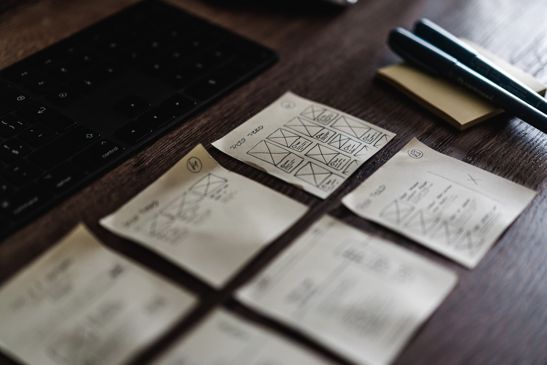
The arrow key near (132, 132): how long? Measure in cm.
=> 2.0
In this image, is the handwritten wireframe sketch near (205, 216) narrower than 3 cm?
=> Nope.
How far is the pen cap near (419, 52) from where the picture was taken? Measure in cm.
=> 43.9
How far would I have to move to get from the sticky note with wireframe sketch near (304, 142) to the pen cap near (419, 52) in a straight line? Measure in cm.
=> 9.9
